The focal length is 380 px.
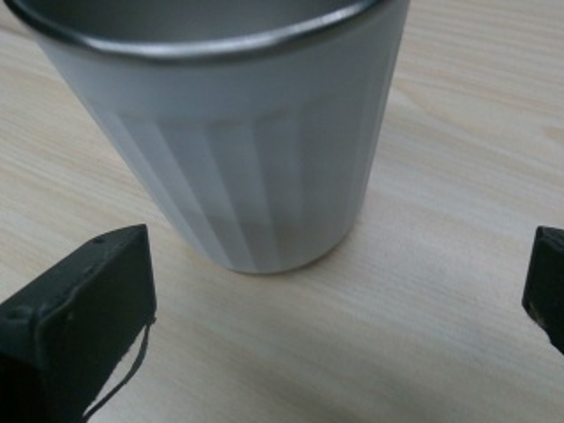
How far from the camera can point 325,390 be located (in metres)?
0.125

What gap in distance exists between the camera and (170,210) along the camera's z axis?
114 mm

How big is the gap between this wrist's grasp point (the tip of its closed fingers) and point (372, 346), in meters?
0.047

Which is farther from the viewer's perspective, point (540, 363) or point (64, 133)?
point (64, 133)

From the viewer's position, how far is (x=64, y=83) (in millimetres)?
215

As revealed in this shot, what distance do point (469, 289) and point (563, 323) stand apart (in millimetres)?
67

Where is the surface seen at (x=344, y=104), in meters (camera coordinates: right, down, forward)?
(0.013, -0.022, 0.079)

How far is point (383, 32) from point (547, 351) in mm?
120

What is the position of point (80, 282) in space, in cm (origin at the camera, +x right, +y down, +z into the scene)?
(-3.3, 1.2, 6.5)

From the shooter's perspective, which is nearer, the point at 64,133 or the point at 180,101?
the point at 180,101

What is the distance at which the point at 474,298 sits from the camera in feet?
0.445

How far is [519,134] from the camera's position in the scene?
173mm

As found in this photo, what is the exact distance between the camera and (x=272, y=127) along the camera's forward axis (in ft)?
0.248

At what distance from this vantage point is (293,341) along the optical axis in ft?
0.439

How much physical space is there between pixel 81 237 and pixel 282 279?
0.086 m

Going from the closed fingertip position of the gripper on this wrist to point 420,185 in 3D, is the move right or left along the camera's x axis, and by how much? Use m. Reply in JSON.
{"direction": "right", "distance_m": 0.045}

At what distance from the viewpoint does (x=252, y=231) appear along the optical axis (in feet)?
0.366

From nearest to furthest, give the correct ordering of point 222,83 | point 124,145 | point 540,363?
point 222,83
point 124,145
point 540,363

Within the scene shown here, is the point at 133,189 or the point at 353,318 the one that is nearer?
the point at 353,318

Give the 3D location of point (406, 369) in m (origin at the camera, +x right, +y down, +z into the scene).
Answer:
(0.042, 0.053, 0.126)

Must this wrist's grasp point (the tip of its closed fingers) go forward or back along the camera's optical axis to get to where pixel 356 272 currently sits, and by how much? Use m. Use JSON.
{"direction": "forward", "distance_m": 0.033}

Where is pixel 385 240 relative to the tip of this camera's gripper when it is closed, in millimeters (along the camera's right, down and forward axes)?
(26, 5, 39)

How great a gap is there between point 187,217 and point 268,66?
2.34 inches

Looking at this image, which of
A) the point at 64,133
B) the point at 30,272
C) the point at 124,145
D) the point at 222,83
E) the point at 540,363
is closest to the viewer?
the point at 222,83

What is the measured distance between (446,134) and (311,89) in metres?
0.129

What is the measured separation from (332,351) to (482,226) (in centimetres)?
7.9

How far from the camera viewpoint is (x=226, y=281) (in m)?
0.148
